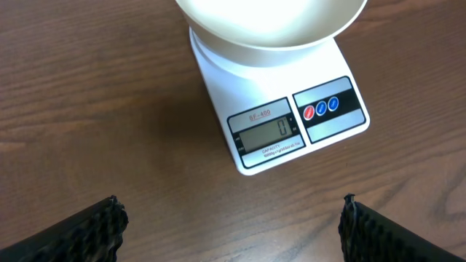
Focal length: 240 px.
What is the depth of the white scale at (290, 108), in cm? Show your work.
Actual size ≈ 15.1 cm
Edge pixels: (214, 105), (342, 55)
Size in the image = √((342 − 214)² + (105 − 55)²) = 137 px
Depth = focal length × actual size / size in the image = 240 × 15.1 / 137 = 26.5 cm
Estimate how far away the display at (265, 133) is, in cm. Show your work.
Actual size ≈ 5.1 cm
Edge pixels: (243, 142), (289, 125)
Size in the image = √((289 − 243)² + (142 − 125)²) = 49 px
Depth = focal length × actual size / size in the image = 240 × 5.1 / 49 = 25.0 cm
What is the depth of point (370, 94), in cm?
27.4
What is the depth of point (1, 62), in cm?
26.1
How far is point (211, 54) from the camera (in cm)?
23.1
